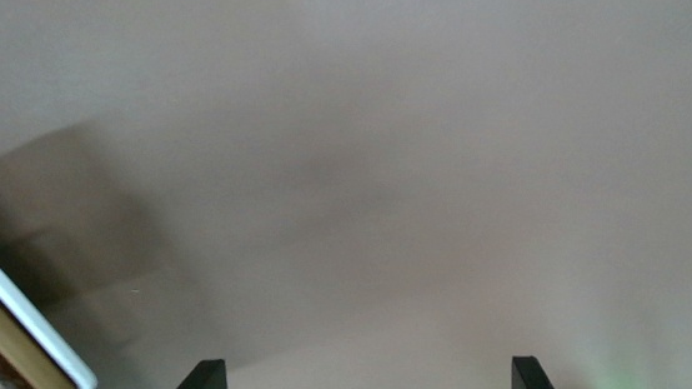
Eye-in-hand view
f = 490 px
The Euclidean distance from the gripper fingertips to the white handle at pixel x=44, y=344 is 427 mm.
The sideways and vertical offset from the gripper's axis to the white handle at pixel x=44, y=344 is 315 mm to the left and 112 mm down.
